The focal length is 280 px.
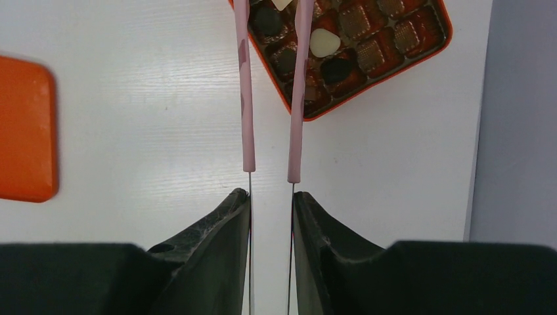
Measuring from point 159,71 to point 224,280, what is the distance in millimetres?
338

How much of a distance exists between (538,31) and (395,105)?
15.9cm

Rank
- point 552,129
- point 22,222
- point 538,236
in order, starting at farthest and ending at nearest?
1. point 22,222
2. point 538,236
3. point 552,129

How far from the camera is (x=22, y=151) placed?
1.228 ft

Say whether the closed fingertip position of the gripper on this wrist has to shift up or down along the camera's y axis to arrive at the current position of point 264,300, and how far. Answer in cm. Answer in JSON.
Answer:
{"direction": "down", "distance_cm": 20.7}

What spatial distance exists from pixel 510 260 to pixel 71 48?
441mm

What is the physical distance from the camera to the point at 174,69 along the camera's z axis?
13.75 inches

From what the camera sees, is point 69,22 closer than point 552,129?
No

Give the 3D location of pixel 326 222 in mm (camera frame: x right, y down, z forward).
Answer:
(16, 21, 92)

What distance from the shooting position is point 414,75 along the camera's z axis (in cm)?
34.9

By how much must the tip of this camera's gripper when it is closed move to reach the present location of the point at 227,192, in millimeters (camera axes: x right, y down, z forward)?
(-65, 32, 243)

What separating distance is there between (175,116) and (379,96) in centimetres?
26.1

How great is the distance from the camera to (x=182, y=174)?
385 millimetres

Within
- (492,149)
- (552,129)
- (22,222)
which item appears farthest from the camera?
(22,222)

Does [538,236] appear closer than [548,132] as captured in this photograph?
No

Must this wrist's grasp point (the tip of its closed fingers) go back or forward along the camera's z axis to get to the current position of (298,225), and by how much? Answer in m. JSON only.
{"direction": "back", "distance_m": 0.042}

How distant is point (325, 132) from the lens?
14.52 inches

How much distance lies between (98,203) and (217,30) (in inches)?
11.39

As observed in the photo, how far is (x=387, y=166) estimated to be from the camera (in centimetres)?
38.0

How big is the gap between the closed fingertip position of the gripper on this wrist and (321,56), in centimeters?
20.6

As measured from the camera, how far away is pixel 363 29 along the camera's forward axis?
29.1cm

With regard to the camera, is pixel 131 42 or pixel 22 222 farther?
pixel 22 222

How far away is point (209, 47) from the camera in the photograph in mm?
342

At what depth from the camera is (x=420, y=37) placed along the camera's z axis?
28.9 cm

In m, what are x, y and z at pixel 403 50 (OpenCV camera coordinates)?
(0.133, -0.111, 0.295)

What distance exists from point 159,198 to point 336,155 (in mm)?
251

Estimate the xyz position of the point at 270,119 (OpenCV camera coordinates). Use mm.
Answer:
(-7, -47, 365)
